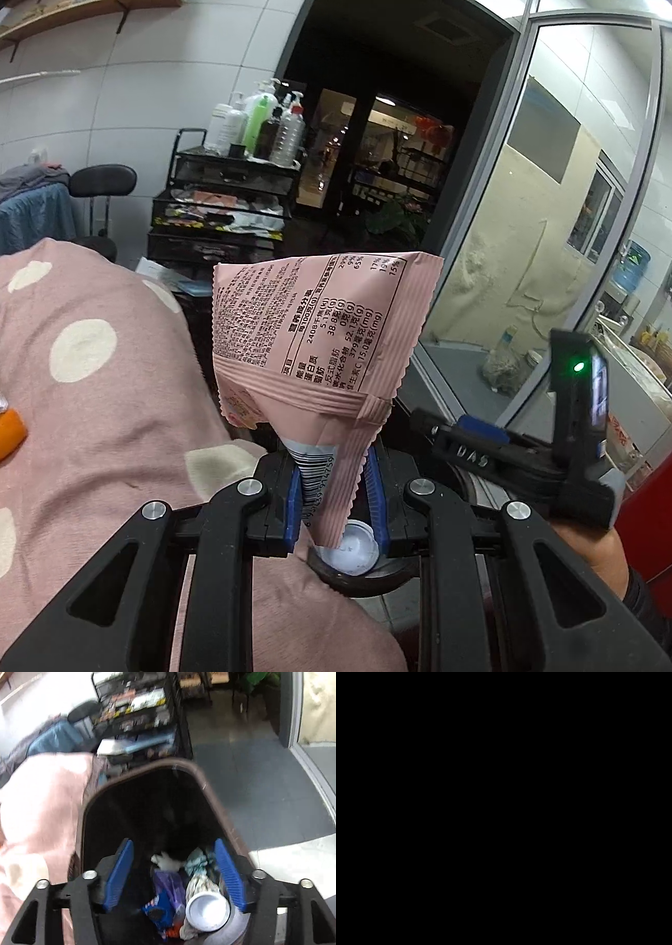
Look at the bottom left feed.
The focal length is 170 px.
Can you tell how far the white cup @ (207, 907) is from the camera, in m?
0.330
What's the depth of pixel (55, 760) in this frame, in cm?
34.9
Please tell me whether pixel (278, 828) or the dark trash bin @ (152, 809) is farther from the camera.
pixel (278, 828)
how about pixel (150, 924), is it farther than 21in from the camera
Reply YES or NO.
NO
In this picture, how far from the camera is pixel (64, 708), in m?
1.092
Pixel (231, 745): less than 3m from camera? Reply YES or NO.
YES
